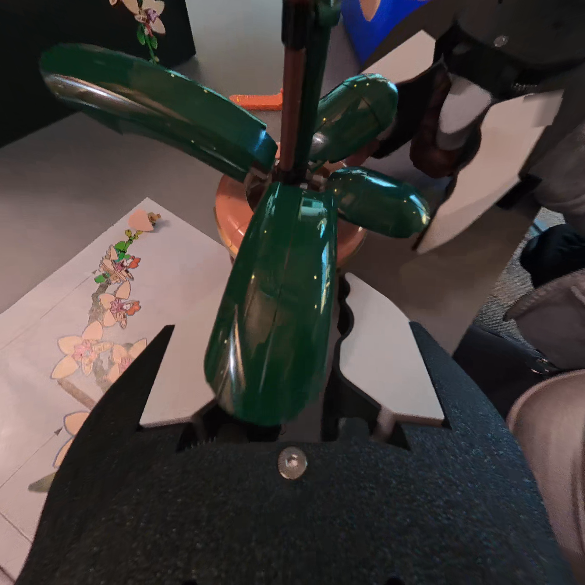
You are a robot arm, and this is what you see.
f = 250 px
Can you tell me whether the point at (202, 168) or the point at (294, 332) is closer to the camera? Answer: The point at (294, 332).
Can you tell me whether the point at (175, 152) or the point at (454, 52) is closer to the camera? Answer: The point at (454, 52).
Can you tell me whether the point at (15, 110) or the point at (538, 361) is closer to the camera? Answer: The point at (15, 110).
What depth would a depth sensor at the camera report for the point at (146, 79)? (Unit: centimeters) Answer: I'd say 8.7 cm.
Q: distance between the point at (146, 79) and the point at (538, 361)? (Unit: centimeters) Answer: Close to 43.5 cm.
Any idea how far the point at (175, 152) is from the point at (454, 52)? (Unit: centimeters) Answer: Approximately 21.1 cm.
